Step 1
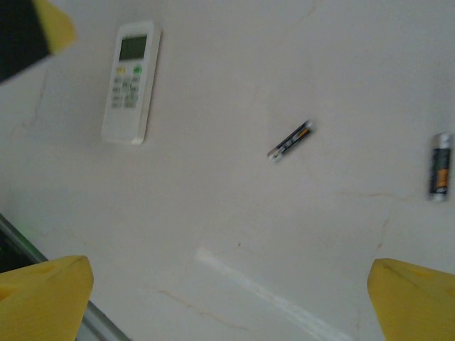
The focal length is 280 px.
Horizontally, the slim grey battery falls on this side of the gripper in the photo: right
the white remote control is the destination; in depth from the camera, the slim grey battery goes farther
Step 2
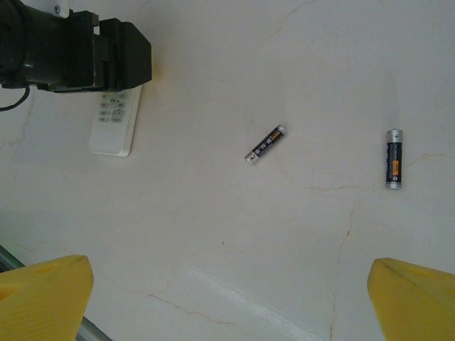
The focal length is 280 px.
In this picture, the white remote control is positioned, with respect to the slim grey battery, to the left.
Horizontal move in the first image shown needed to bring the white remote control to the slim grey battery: right.
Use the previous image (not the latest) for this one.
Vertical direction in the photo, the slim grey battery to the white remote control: up.
